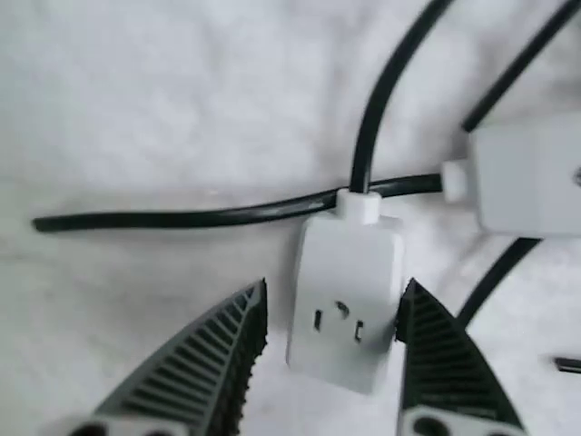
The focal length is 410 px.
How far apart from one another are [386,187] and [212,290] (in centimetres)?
6.7

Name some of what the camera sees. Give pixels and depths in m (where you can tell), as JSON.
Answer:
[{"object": "white socket block", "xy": [345, 301], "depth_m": 0.116}, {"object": "black cable", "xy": [182, 219]}]

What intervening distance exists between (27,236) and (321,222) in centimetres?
9.6

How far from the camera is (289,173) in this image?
12.4cm

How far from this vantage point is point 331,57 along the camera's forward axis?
11.2 cm

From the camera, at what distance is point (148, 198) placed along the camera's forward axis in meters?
0.128

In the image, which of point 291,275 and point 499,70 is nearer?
point 499,70

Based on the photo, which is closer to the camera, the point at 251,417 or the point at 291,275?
the point at 291,275

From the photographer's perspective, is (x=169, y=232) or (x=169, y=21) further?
(x=169, y=232)

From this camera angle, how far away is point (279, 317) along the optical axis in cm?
14.2

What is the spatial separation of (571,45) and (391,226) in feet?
0.221

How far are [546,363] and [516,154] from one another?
0.287 feet

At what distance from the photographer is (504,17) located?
0.107m

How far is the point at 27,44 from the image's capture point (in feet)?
0.369

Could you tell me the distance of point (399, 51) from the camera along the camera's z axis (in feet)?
0.344

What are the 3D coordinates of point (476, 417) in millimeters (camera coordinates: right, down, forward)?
(34, 37, 76)

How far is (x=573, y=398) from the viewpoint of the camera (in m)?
0.150

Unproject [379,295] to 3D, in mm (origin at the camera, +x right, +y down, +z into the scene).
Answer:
(24, 21, 113)
